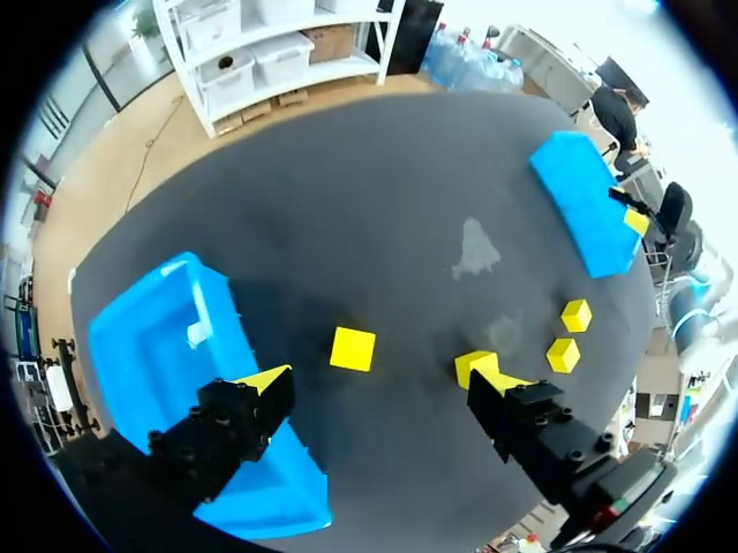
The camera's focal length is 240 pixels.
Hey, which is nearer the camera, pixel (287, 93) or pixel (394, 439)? pixel (394, 439)
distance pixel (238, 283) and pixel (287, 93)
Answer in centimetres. 145.1
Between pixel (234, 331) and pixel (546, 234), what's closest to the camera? pixel (234, 331)
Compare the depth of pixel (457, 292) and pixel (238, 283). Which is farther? pixel (457, 292)
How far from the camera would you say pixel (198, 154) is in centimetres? 93.2
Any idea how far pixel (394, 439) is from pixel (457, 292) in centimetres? 15.8
